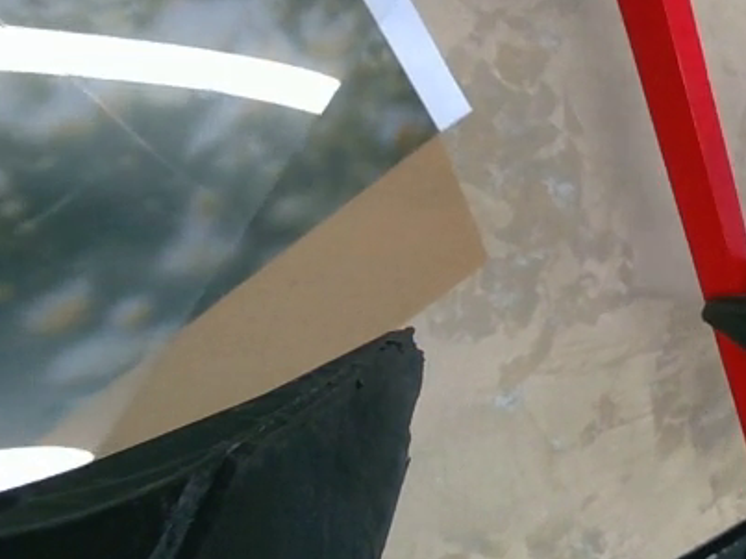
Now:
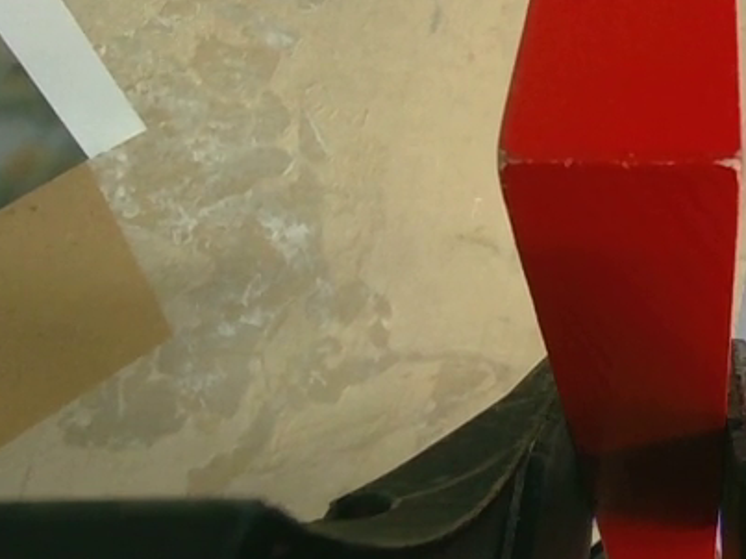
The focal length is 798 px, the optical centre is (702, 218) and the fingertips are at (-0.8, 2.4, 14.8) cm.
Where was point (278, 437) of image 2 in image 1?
[556, 348]
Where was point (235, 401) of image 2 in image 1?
[528, 315]
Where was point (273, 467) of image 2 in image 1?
[552, 370]
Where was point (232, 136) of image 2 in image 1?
[521, 115]
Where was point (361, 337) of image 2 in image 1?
[613, 275]
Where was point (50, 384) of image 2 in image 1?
[420, 289]
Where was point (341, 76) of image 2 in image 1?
[591, 68]
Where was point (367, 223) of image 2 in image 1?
[611, 184]
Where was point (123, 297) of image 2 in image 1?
[460, 231]
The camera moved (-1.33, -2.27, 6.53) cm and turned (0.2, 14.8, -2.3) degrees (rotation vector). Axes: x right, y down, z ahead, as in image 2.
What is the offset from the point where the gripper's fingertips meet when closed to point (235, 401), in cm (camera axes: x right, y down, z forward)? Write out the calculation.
Same point in image 1: (528, 315)
Lens distortion: small
Corrected for the turn = (528, 315) rotated by (-0.2, -14.8, 2.3) degrees = (289, 315)
Shift in y = 315 - 401 = -86 px
Pixels from centre = 315 - 218 = 97 px
Depth = (focal length * move down - pixels from centre * move ahead) / shift = (798 * (-2.27) - 97 * 6.53) / (-86) = (-1811.46 - 633.41) / (-86) = -2444.87 / (-86) = 28.4 cm
Right of the camera ~ -16.8 cm
Down from the camera ~ 6.6 cm
Offset = (right, down, depth) - fingertips = (-16.8, 6.6, 28.4) - (-0.8, 2.4, 14.8) = (-16.0, 4.2, 13.6) cm
Would the fingertips close on that exact spot? no
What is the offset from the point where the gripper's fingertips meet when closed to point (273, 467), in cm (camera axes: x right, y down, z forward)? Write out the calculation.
Same point in image 1: (552, 370)
Lens distortion: small
Corrected for the turn = (552, 370) rotated by (-0.2, -14.8, 2.3) degrees = (315, 376)
Shift in y = 376 - 467 = -91 px
Pixels from centre = 376 - 218 = 158 px
Depth = (focal length * move down - pixels from centre * move ahead) / shift = (798 * (-2.27) - 158 * 6.53) / (-91) = (-1811.46 - 1031.74) / (-91) = -2843.2 / (-91) = 31.2 cm
Right of the camera ~ -17.0 cm
Down from the camera ~ 9.8 cm
Offset = (right, down, depth) - fingertips = (-17.0, 9.8, 31.2) - (-0.8, 2.4, 14.8) = (-16.2, 7.4, 16.4) cm
Would the fingertips close on that exact spot? no
